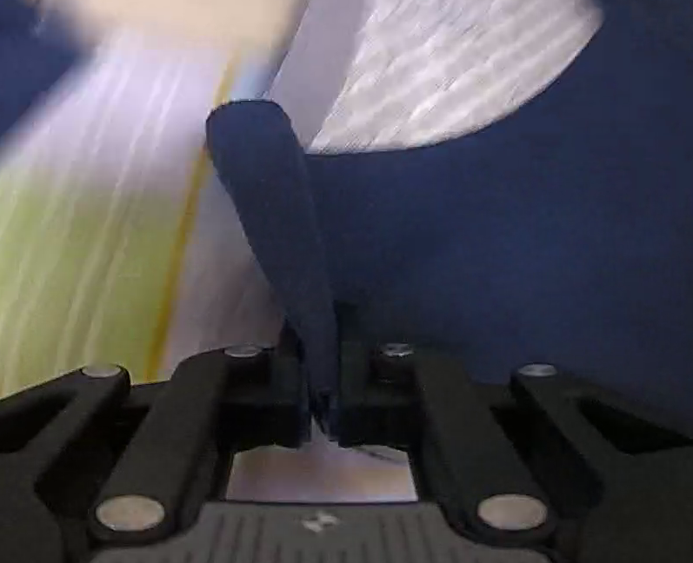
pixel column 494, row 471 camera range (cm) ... 7.3
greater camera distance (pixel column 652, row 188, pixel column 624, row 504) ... pixel column 652, row 188
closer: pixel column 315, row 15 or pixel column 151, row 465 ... pixel column 151, row 465
